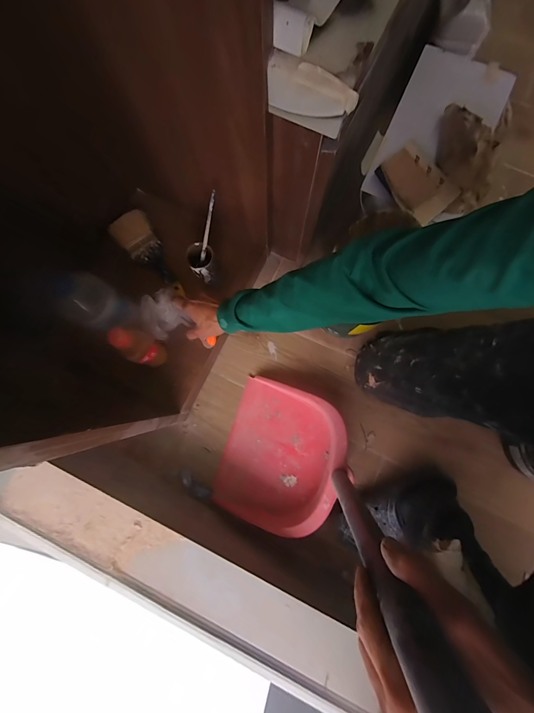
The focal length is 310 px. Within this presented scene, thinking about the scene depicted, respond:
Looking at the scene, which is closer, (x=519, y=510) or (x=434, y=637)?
(x=434, y=637)

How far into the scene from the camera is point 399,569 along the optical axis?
0.214 m

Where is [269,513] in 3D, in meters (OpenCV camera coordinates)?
(0.004, 0.310, 0.636)

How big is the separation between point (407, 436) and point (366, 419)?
0.095 metres

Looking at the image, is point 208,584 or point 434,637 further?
point 208,584

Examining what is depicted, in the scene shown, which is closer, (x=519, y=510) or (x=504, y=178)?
(x=519, y=510)

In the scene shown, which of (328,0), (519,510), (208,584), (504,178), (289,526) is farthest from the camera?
(504,178)

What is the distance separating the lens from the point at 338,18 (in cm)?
30.6

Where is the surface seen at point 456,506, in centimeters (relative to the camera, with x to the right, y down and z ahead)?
(33.3, 26.1, 55.9)

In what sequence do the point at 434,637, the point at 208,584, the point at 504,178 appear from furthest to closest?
the point at 504,178, the point at 208,584, the point at 434,637

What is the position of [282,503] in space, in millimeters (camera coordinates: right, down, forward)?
(32, 296, 647)

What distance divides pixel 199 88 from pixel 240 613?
73.8 cm

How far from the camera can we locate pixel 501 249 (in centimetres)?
20.3

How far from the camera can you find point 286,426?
689mm

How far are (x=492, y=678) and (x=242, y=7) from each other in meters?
0.501

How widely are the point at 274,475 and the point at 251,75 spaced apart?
65.7cm

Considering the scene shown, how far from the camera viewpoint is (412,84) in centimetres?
55.2

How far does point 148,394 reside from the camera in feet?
2.008

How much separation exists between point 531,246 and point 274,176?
40.0 cm

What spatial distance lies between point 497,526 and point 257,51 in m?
0.914

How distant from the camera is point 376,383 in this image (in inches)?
23.53

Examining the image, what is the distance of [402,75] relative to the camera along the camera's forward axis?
0.703 m

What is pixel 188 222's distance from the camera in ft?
2.175
